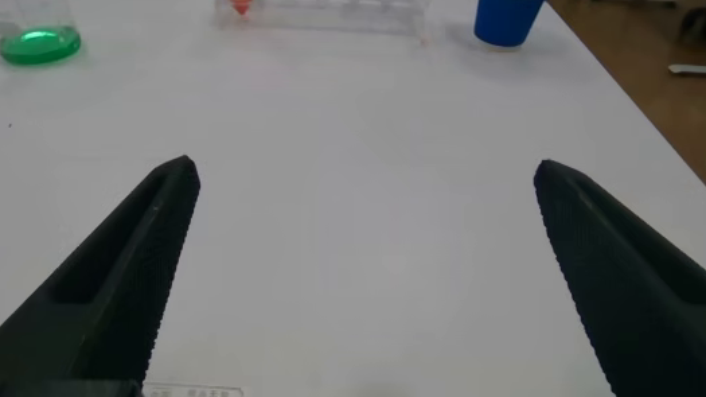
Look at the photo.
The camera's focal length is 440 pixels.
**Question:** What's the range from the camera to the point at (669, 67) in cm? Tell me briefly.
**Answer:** It's about 207.8 cm away.

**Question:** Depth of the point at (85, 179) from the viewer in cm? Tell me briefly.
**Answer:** 30.7 cm.

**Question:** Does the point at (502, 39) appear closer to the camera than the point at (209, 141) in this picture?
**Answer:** No

